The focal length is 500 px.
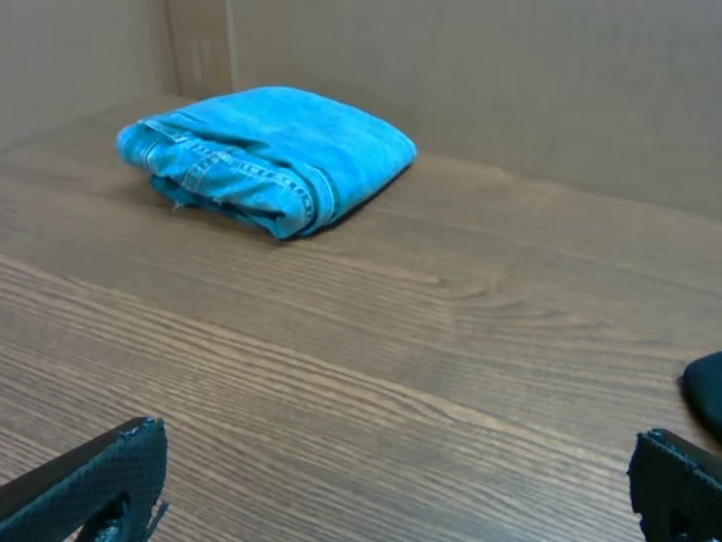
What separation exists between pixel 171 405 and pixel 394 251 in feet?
0.725

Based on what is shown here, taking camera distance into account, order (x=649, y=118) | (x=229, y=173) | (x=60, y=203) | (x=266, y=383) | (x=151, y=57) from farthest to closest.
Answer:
1. (x=151, y=57)
2. (x=649, y=118)
3. (x=60, y=203)
4. (x=229, y=173)
5. (x=266, y=383)

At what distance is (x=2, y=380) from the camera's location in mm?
305

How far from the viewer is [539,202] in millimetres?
535

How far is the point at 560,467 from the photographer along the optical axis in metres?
0.270

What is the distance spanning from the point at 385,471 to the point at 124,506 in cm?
19.8

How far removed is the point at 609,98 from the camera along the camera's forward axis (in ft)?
1.685

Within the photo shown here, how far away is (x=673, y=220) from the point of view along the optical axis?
0.519 m

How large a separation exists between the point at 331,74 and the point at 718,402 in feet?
1.741

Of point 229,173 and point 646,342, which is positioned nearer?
point 646,342

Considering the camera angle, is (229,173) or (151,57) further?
(151,57)

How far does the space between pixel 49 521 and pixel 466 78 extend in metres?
0.576

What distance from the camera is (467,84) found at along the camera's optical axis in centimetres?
56.3

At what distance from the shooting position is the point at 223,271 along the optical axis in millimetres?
401

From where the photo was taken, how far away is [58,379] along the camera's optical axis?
30.7 cm

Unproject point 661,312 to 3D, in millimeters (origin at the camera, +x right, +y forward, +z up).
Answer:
(248, 388, -34)

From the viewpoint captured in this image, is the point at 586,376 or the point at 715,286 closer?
the point at 586,376

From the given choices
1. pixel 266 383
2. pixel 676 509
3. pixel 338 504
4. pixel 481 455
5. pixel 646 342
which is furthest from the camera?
pixel 646 342

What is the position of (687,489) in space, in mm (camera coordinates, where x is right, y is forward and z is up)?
(52, 74, -35)

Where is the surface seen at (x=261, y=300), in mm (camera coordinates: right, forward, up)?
(-72, 374, -21)

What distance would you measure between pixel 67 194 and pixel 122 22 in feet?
0.929

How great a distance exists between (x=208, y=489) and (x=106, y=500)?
191 millimetres

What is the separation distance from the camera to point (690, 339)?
14.29 inches
